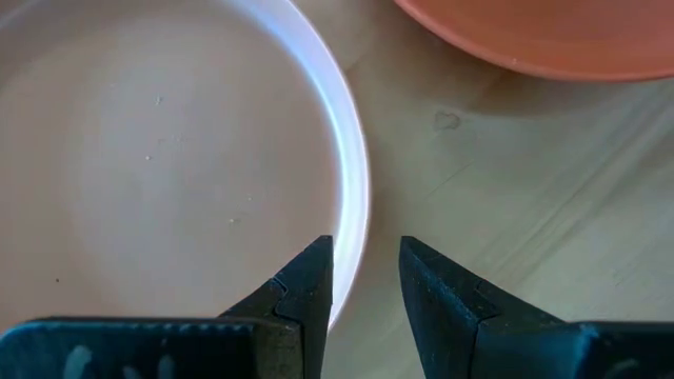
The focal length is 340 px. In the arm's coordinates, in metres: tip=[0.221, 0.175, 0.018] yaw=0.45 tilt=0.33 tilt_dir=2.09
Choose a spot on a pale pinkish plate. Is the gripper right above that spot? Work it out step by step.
Pale pinkish plate: at (158, 158)
Where the gripper would land: (366, 240)
Error right in the picture: about -0.083 m
Error up in the picture: about 0.032 m
Picture right, in the arm's axes = (cos(yaw), sin(yaw)) = (cos(0.45), sin(0.45)) = (0.900, 0.435)
Picture up, in the arm's axes = (-sin(yaw), cos(yaw)) = (-0.435, 0.900)
Move = error right * picture right + error up * picture up = -0.083 * (0.900, 0.435) + 0.032 * (-0.435, 0.900) = (-0.089, -0.007) m
Goal = tip + move = (0.221, 0.175) + (-0.089, -0.007) = (0.132, 0.168) m
Length of the move = sqrt((-0.089)^2 + (-0.007)^2) = 0.089 m
Lined up (within 0.02 m)? 0.089 >= 0.02, so no
